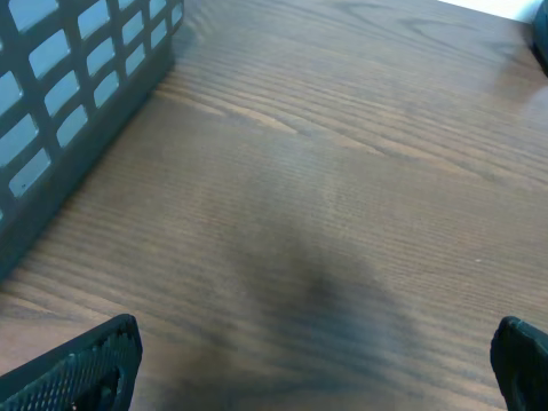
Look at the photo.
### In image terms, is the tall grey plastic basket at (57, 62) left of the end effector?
Yes

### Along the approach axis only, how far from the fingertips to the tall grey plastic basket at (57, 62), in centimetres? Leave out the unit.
11.2

